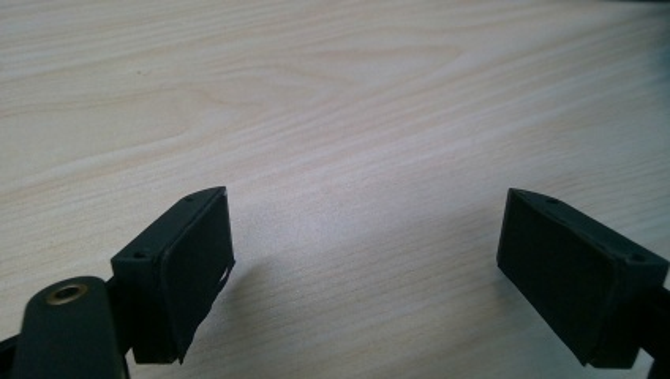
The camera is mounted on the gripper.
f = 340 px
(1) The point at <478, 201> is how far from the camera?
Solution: around 11.8 centimeters
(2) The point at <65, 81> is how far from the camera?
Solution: around 15.5 centimeters
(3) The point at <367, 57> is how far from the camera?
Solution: around 15.7 centimeters
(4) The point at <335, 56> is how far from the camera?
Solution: around 15.9 centimeters
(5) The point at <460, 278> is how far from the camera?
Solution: around 10.4 centimeters
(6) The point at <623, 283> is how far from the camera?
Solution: around 6.3 centimeters
